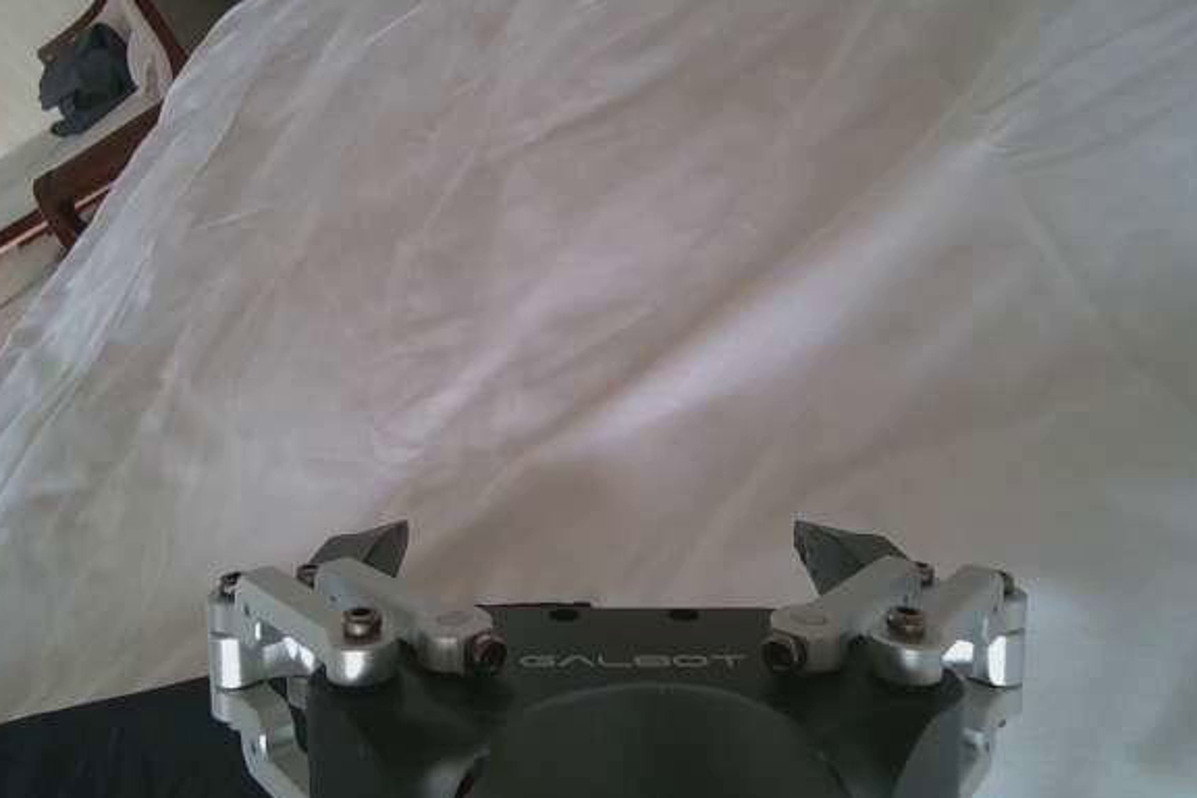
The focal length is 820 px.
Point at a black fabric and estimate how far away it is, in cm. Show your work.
Position in the image: (86, 80)
Edge pixels: (53, 107), (125, 47)
Apparent size = sqrt((125 - 53)^2 + (107 - 47)^2) = 94 px
Physical size: about 35.7 cm
Depth = focal length * physical size / apparent size = 820 * 35.7 / 94 = 311.4 cm
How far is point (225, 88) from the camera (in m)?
1.07
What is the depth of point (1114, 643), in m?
0.20
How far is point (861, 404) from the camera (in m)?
0.29
